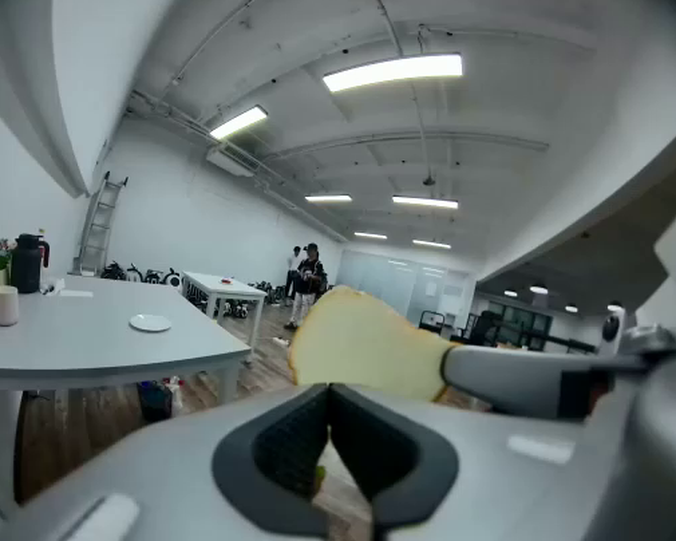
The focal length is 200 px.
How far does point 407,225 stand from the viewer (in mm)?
6484

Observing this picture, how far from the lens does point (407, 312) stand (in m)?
6.092

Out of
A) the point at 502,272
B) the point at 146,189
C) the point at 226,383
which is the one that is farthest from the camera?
the point at 502,272

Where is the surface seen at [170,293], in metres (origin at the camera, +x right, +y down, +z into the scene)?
(-0.971, 0.125, 0.955)

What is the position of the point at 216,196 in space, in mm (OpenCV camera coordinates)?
(-2510, -1596, 3703)

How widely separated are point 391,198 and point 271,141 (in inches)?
137.93

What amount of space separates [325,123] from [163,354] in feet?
11.764

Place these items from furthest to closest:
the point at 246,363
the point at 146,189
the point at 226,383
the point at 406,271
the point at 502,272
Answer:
1. the point at 406,271
2. the point at 502,272
3. the point at 146,189
4. the point at 246,363
5. the point at 226,383

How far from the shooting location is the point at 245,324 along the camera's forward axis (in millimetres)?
2827

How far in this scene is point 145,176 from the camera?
2414mm

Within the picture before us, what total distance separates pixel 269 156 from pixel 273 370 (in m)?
4.133

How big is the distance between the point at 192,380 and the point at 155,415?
747mm

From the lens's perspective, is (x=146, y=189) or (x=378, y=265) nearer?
(x=146, y=189)

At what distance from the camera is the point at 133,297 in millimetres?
674

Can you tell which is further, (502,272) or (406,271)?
(406,271)

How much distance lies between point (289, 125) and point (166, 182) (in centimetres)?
239.0

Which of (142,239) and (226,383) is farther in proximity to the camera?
(142,239)

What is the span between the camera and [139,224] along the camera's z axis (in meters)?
2.493

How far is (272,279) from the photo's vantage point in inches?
216.98

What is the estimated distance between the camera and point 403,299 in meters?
6.181

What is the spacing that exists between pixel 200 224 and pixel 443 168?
490.7cm

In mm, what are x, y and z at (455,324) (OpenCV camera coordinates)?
(3759, 1670, 5870)

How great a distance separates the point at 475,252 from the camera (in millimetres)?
6016
